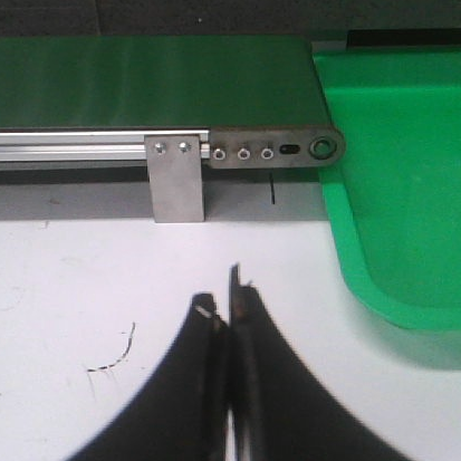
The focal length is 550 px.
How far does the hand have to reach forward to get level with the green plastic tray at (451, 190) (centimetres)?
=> about 26.1 cm
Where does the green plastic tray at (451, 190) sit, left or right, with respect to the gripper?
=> right
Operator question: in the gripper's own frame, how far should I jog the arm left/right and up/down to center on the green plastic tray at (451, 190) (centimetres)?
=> right: 15.8 cm; down: 6.9 cm
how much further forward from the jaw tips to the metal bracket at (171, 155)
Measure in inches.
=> about 8.7 in
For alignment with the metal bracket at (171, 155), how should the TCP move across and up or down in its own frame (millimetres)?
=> left: 32 mm; down: 31 mm
